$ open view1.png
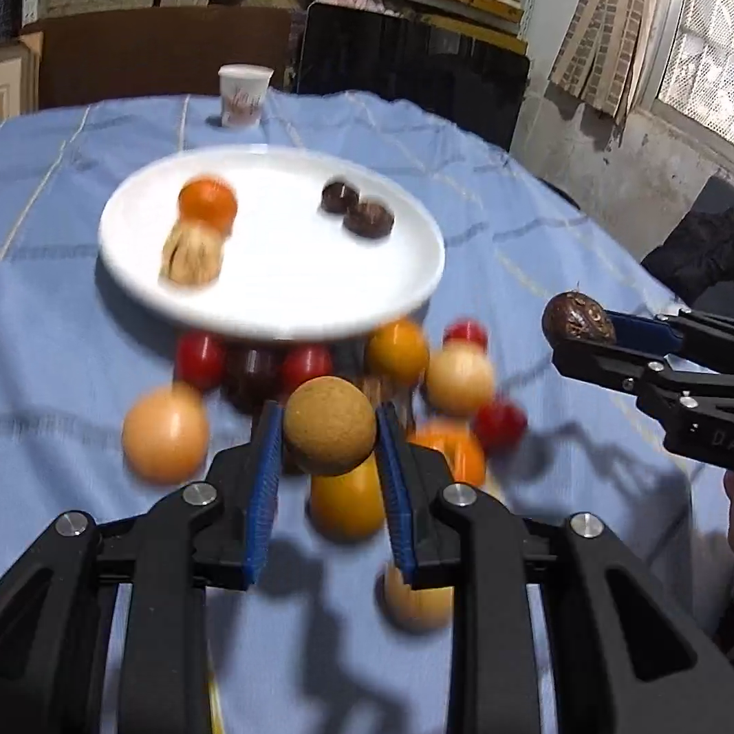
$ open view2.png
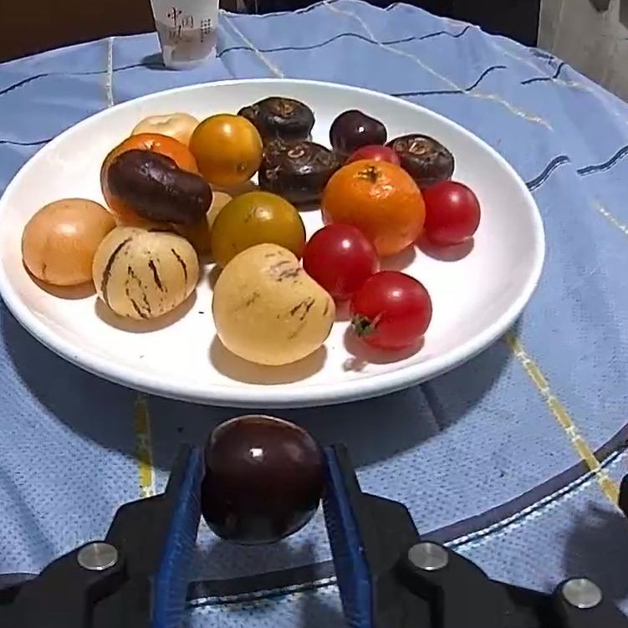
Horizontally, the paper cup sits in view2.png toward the left.
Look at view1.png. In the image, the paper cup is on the left.
